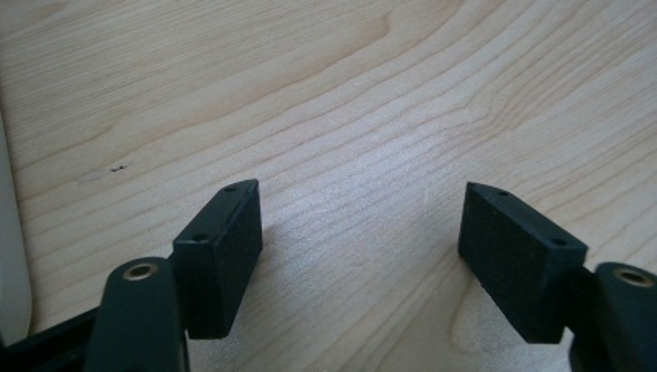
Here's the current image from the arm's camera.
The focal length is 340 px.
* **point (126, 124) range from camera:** 13cm
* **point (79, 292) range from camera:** 10cm
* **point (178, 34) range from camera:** 16cm
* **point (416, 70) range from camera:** 15cm
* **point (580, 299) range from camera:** 6cm
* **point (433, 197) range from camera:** 12cm
